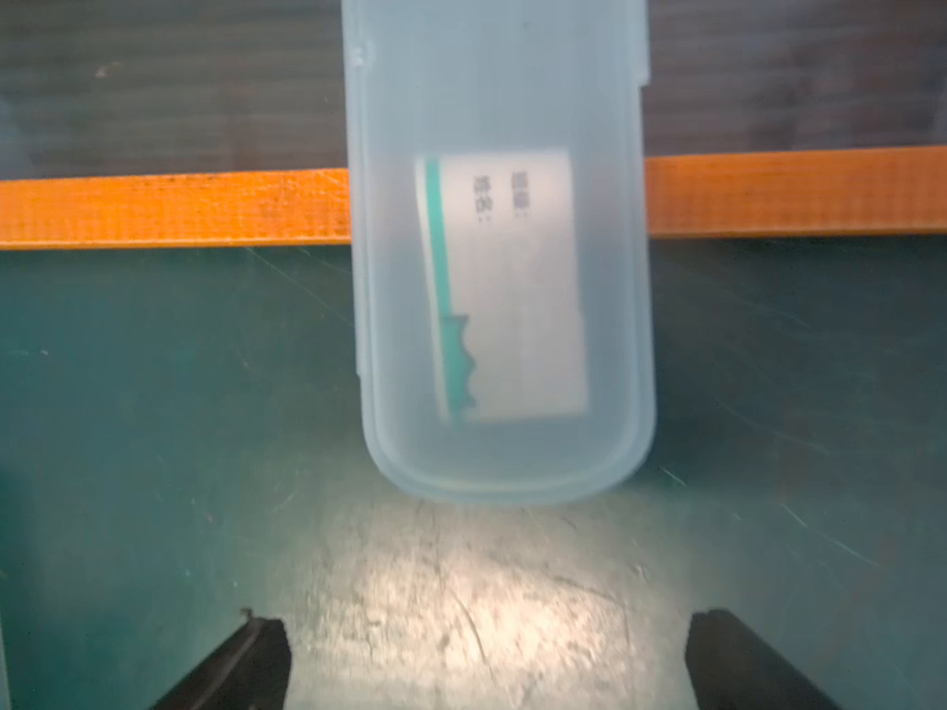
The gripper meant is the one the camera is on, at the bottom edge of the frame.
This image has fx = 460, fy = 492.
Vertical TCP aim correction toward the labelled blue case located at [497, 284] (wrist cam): Up.
